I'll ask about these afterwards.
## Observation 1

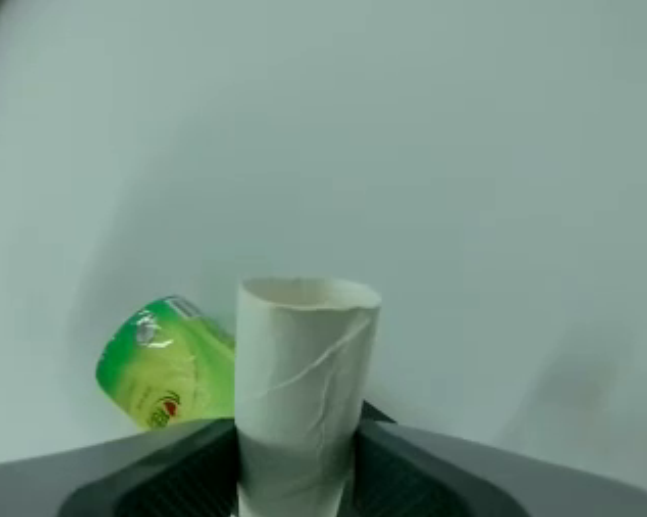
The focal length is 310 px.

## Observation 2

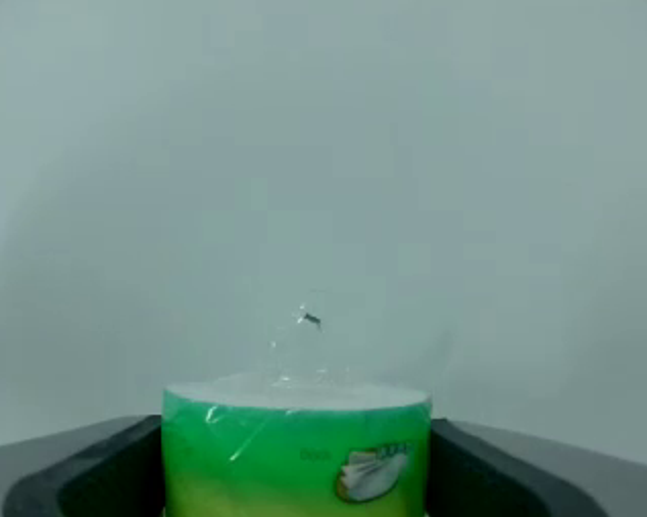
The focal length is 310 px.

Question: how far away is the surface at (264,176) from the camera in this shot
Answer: about 21.0 centimeters

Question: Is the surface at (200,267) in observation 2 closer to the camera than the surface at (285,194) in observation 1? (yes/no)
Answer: yes

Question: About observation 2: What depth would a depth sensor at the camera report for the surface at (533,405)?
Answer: about 16.9 centimeters

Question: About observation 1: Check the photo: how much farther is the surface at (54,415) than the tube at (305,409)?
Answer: about 18.7 centimeters

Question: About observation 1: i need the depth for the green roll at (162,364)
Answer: about 16.3 centimeters

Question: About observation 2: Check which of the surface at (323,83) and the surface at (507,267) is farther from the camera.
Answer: the surface at (323,83)

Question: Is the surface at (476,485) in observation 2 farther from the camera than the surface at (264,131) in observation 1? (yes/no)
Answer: no

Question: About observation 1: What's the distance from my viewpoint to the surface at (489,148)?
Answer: about 22.7 centimeters

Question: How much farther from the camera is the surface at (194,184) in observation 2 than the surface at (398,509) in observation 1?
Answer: 13.3 centimeters

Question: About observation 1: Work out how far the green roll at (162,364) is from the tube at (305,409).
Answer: about 12.0 centimeters

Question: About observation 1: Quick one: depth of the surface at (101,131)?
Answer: about 30.2 centimeters

